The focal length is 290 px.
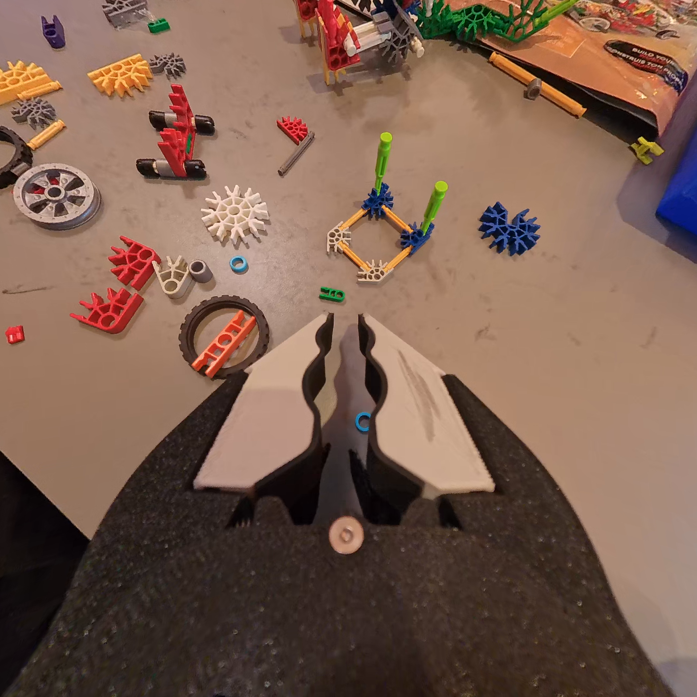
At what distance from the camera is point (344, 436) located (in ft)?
0.49

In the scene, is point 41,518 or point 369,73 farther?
point 369,73

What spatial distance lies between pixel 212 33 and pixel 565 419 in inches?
14.24

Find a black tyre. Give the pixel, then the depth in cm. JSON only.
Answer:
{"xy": [187, 334], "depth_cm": 15.0}

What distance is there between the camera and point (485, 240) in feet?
0.62

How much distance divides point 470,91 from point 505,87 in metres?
0.03

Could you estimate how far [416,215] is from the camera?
19.1cm

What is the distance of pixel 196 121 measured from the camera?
187 mm

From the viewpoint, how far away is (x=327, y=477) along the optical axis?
5.59 inches

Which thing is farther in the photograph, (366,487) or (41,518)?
(41,518)

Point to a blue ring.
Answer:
[238, 263]

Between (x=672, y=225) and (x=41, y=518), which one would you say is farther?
(x=672, y=225)

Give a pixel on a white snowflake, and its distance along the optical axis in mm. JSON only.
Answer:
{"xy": [234, 213], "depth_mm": 178}

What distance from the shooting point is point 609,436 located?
15.8cm

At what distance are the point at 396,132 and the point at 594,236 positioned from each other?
153mm

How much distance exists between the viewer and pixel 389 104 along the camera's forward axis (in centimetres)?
21.7

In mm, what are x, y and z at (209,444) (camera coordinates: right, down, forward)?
(-34, 23, 72)

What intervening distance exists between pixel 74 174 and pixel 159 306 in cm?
9.6

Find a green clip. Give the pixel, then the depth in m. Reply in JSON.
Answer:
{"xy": [331, 294], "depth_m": 0.169}

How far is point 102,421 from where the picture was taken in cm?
14.1

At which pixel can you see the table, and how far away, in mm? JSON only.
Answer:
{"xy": [528, 377], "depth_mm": 165}

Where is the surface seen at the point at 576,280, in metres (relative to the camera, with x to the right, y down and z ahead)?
(0.145, -0.043, 0.185)
